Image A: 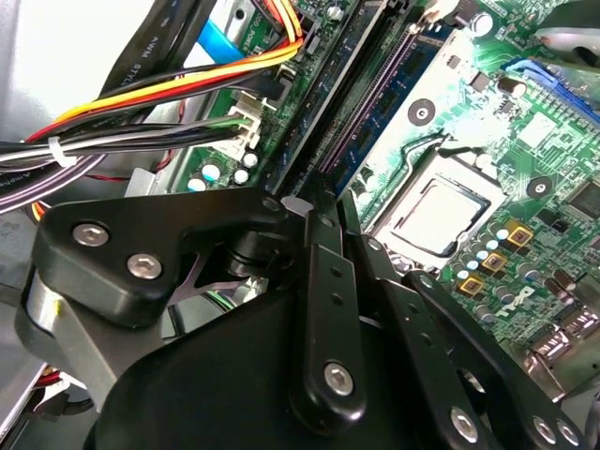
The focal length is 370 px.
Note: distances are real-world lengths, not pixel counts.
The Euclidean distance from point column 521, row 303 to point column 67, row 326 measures 23.4 cm.
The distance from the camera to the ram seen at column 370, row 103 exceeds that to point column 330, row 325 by 7.6 cm.
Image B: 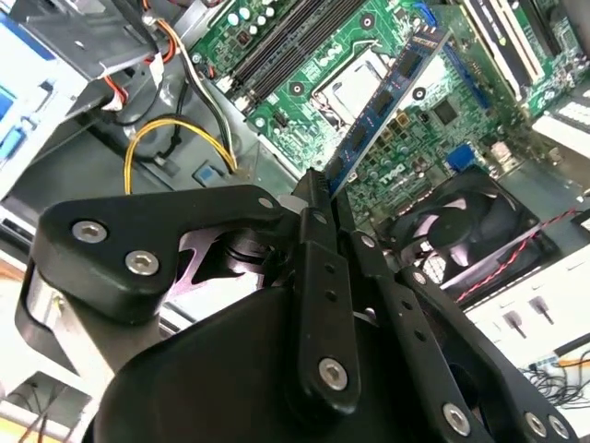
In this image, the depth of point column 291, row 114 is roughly 32.1 cm.
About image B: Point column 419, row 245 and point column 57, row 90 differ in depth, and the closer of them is point column 57, row 90.
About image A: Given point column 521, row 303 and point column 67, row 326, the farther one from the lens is point column 521, row 303.
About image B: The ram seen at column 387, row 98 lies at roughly 14.9 cm from the camera.
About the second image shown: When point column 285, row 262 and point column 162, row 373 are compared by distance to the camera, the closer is point column 162, row 373.
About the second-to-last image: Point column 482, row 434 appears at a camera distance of 6.7 cm.
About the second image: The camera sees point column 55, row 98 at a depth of 16.8 cm.
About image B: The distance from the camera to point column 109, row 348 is 6.7 cm.
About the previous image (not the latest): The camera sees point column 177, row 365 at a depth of 6.2 cm.
